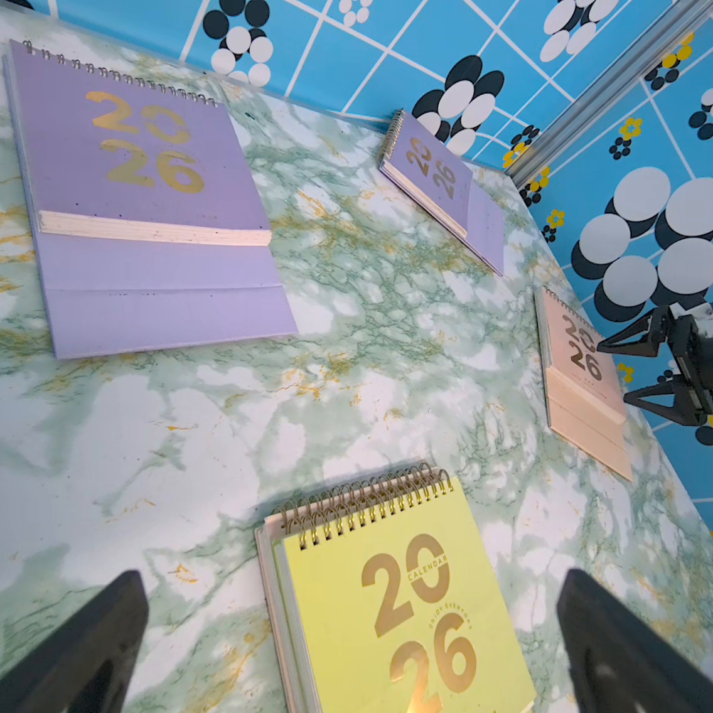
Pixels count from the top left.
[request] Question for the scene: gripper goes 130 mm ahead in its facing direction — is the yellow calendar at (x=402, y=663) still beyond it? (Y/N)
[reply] N
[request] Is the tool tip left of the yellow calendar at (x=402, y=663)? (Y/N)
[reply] Y
